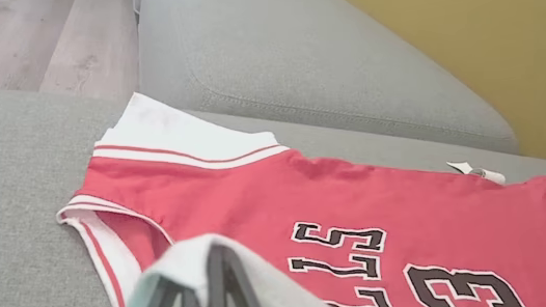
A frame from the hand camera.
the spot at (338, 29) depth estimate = 1025 mm
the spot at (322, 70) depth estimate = 798 mm
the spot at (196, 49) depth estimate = 814 mm
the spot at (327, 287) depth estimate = 300 mm
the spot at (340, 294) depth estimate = 300 mm
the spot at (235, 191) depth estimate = 358 mm
